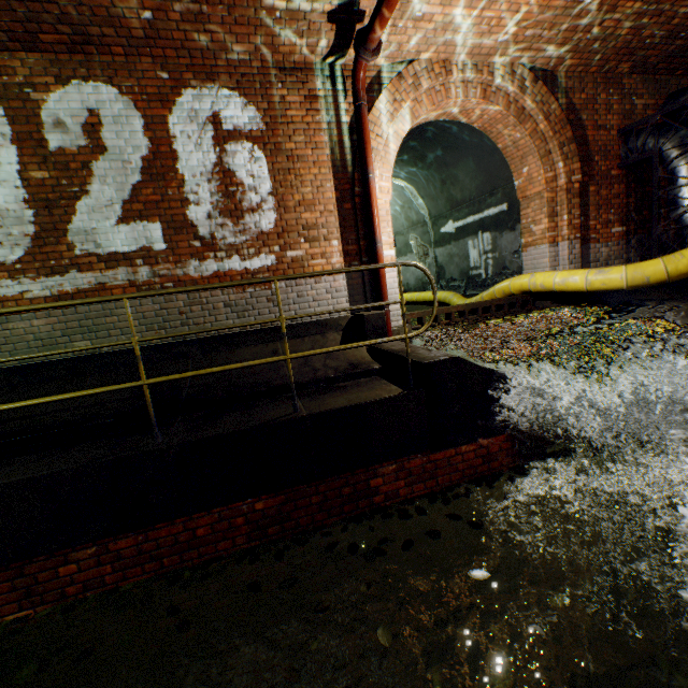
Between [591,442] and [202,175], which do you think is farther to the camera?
[202,175]

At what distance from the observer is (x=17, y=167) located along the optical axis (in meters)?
4.31

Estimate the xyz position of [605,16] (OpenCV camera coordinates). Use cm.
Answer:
(399, -498, 524)

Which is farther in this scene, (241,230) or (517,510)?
(241,230)

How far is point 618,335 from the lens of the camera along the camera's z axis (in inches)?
198

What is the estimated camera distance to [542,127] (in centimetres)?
623

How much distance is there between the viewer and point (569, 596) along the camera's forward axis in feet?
16.1

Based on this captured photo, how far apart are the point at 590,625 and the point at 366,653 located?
3.69 m

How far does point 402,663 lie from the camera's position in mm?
4008

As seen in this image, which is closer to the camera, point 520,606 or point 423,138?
point 520,606

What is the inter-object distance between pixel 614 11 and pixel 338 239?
210 inches

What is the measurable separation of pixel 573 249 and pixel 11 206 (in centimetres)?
892

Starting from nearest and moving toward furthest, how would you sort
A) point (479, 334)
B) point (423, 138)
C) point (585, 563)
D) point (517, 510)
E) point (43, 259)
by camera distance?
point (517, 510)
point (43, 259)
point (585, 563)
point (479, 334)
point (423, 138)

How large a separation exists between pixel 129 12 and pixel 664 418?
847 cm

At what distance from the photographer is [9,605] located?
285cm

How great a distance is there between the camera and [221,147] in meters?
4.89

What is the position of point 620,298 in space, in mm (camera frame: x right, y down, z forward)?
(5240, -865, 6512)

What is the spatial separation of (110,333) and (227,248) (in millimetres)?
2006

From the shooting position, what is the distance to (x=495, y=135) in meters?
6.67

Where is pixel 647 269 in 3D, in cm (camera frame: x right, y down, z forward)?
(467, -115, 529)

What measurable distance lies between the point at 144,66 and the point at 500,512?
7.28 metres

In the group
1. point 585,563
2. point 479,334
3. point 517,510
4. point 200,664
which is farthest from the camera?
point 479,334

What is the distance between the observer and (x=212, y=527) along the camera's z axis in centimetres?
323
